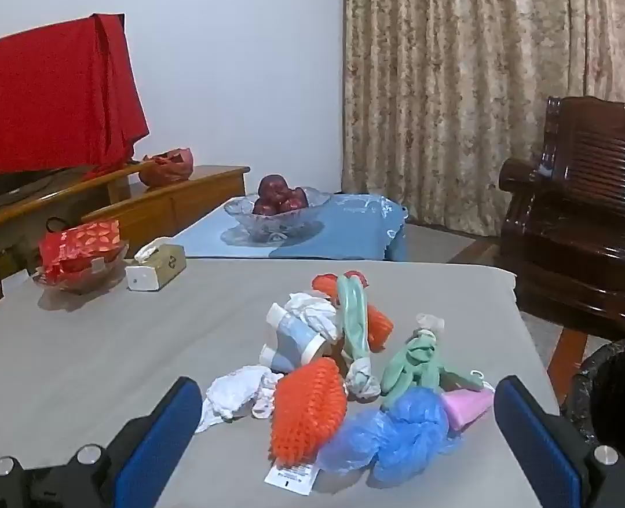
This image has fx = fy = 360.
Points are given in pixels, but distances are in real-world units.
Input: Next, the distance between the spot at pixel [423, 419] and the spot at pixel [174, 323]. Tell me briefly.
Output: Just about 436 mm.
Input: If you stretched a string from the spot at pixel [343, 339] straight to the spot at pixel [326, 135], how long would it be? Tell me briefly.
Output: The distance is about 2452 mm.
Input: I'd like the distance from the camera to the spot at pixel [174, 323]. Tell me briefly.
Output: Approximately 559 mm.
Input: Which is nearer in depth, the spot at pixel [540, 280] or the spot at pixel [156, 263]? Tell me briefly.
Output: The spot at pixel [156, 263], by the look of it.
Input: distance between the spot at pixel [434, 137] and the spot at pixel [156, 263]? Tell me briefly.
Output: It comes to 2127 mm.
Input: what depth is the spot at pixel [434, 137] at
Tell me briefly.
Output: Roughly 2268 mm.
